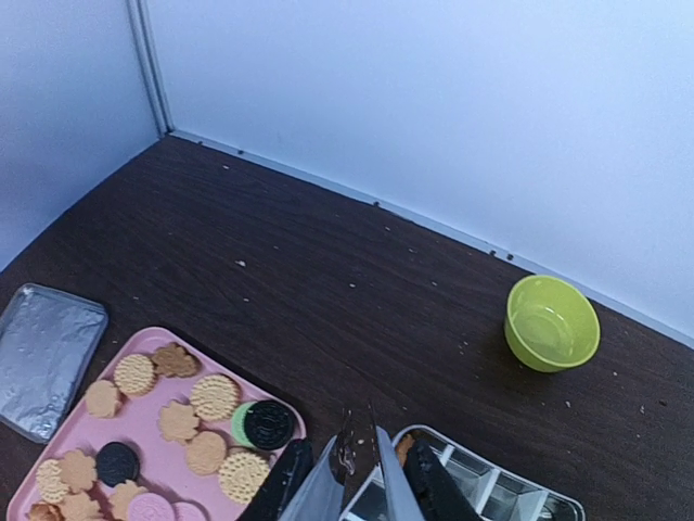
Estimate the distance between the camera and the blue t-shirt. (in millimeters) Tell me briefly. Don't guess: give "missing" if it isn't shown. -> missing
how far away is pixel (116, 140) from the camera in this shot
(in millimeters) Tell me briefly. -> About 591 millimetres from the camera.
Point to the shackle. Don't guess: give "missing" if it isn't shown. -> missing
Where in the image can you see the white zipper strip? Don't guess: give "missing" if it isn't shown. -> missing
Is a lime bowl in the frame? (yes/no) -> yes
